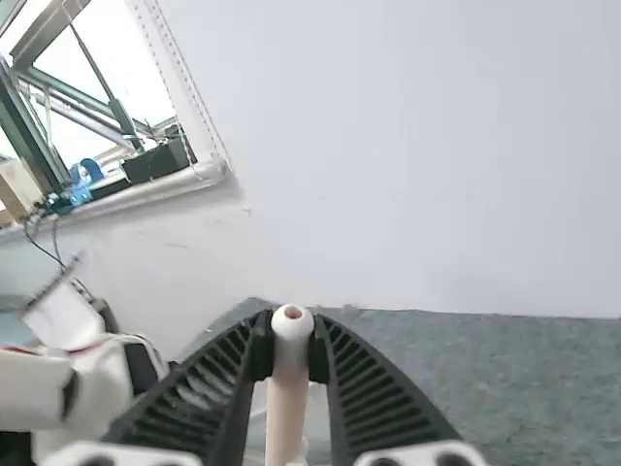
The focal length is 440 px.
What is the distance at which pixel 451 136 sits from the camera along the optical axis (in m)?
0.500

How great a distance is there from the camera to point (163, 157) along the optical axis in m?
0.925

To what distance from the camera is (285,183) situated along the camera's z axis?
692mm

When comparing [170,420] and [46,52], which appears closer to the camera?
[170,420]

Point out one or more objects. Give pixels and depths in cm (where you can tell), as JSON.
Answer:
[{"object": "pale wall", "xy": [417, 146], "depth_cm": 52.9}, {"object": "window", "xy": [87, 107]}]

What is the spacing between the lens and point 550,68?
41.1cm

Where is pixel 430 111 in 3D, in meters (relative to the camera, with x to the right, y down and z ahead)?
(0.127, -0.140, 0.500)

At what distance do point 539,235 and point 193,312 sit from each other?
2.856 feet

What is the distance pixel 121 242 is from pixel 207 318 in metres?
0.317

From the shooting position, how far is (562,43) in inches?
15.56

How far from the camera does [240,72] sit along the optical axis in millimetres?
635

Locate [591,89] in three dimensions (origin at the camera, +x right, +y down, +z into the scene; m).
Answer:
(0.247, -0.130, 0.397)

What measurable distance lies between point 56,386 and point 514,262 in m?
0.495

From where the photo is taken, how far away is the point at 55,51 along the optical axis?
1259 mm

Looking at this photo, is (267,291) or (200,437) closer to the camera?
(200,437)

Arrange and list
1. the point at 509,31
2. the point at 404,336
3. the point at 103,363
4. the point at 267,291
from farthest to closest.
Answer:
the point at 267,291, the point at 404,336, the point at 509,31, the point at 103,363

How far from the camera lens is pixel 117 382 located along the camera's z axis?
0.222m

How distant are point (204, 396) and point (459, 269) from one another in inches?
21.38
